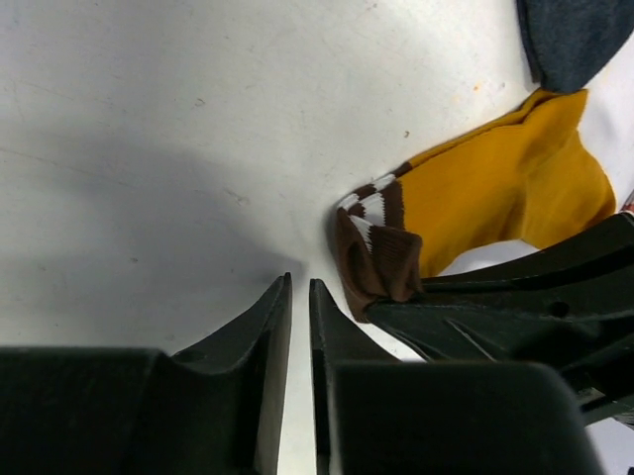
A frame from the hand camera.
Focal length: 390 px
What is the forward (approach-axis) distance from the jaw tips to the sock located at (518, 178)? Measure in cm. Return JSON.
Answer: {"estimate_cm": 9.3}
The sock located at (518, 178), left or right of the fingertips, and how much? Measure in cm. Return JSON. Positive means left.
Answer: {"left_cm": -12.4}
